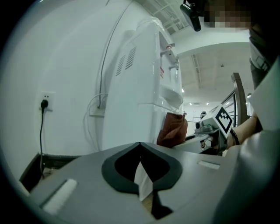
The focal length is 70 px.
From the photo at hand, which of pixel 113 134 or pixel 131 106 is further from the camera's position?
pixel 113 134

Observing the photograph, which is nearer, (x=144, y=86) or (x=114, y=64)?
(x=144, y=86)

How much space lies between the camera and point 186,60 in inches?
94.56

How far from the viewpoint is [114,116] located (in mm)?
237

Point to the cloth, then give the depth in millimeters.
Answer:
(172, 129), 133 millimeters

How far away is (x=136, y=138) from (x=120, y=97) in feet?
0.501

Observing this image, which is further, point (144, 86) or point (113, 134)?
point (113, 134)

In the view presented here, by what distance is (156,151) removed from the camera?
0.245 ft

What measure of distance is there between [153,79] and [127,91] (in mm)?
88

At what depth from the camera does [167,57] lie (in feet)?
0.875

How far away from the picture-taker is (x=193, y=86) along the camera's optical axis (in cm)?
427.2

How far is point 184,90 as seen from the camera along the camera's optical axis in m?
5.056

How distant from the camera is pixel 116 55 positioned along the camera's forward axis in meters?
0.358

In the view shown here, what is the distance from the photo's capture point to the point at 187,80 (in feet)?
12.600

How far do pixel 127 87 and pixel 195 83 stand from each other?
6.026 m

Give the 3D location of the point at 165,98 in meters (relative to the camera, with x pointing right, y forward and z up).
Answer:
(0.069, 0.166, 0.034)

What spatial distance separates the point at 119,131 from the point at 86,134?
0.784ft

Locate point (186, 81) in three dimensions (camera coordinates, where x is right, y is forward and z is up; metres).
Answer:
(3.460, 4.011, 2.174)

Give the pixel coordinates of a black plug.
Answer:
[45, 101]
